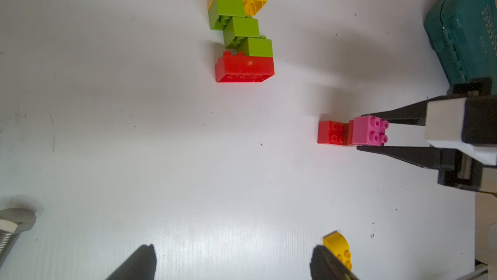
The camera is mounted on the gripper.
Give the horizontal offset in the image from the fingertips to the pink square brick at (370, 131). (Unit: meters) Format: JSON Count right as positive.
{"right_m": 0.179}
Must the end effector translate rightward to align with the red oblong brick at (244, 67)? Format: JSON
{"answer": true}
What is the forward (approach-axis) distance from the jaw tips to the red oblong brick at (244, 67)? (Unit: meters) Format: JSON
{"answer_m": 0.168}
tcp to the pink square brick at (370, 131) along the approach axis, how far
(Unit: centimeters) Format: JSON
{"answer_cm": 17.3}
